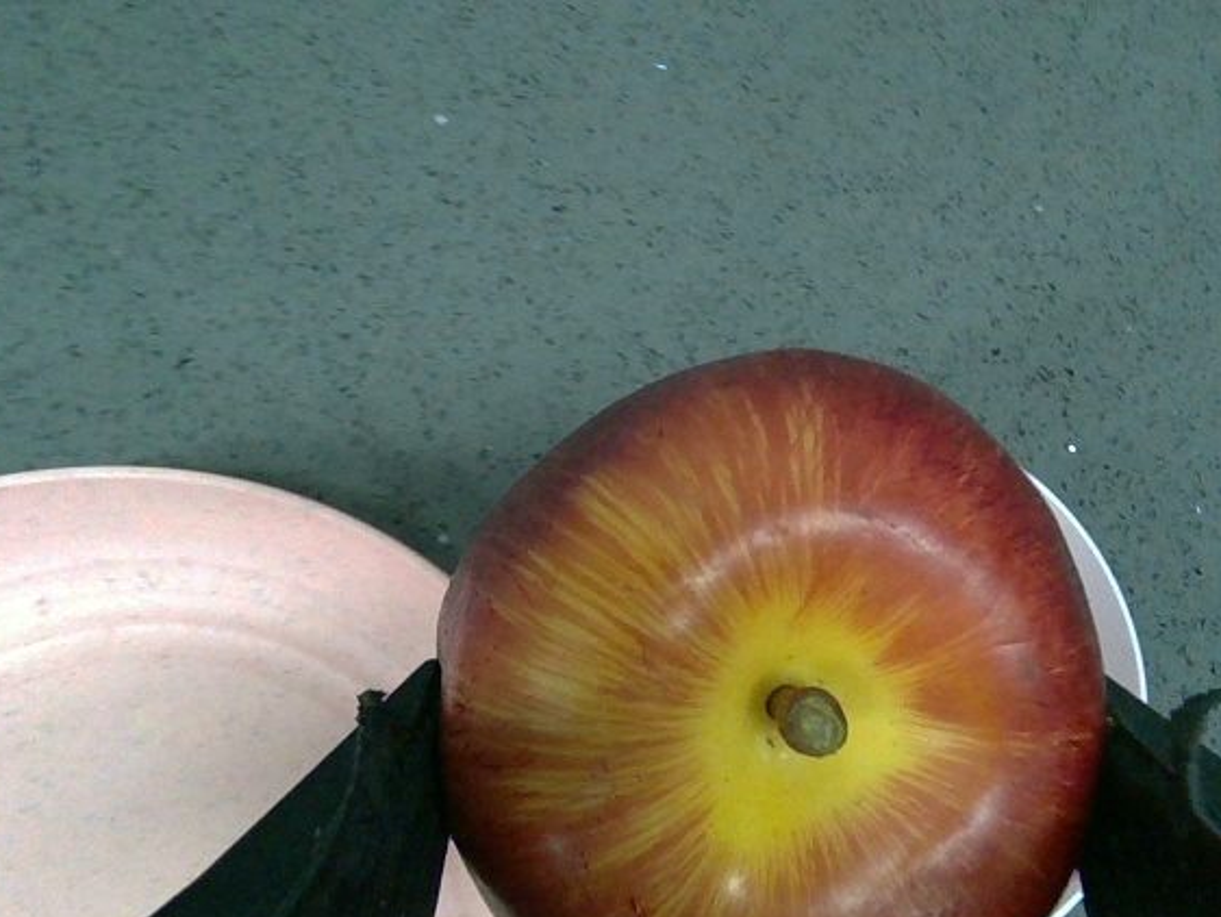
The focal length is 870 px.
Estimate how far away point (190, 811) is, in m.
0.191
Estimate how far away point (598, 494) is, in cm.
8.5
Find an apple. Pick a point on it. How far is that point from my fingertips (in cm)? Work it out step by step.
Where the fingertips would meet: at (753, 692), depth ~ 10.2 cm
Apple: at (776, 707), depth ~ 8.0 cm
Ahead = object depth - fingertip depth = 8.0 - 10.2 = -2.2 cm
Right of the fingertips ~ 0.0 cm
Down from the fingertips ~ -0.3 cm
Total distance = sqrt(ahead**2 + right**2 + down**2) = sqrt((-2.2)**2 + 0.0**2 + (-0.3)**2) = 2.2 cm
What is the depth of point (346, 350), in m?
0.234
